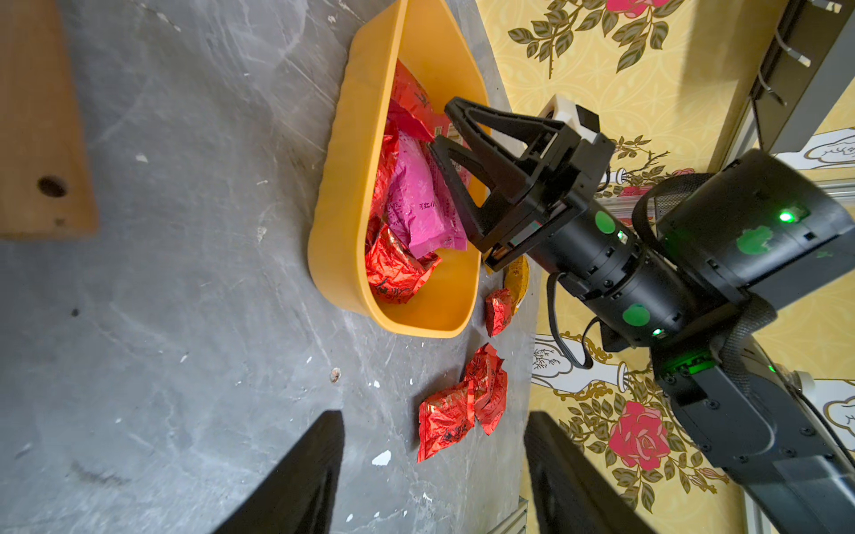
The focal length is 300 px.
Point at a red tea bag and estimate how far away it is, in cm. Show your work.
Position in the image: (446, 412)
Opposite edges: (430, 396), (455, 443)
Span in pixels = √((455 − 430)² + (443 − 396)²) = 53 px
True span ≈ 5.9 cm
Distance from the camera = focal length × true span / span in pixels = 300 × 5.9 / 53 = 33.4 cm
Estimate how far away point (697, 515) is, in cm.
58.4
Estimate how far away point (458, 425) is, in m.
0.34
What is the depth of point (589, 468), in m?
0.07
